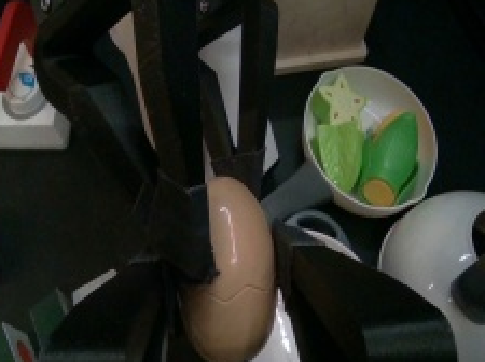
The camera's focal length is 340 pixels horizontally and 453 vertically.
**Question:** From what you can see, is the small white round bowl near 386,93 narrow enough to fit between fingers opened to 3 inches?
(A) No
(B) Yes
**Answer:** (A)

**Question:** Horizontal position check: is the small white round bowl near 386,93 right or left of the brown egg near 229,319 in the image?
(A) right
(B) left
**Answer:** (A)

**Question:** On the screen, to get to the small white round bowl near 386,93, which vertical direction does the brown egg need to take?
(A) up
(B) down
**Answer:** (A)

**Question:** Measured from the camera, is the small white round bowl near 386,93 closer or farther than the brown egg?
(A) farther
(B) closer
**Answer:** (A)

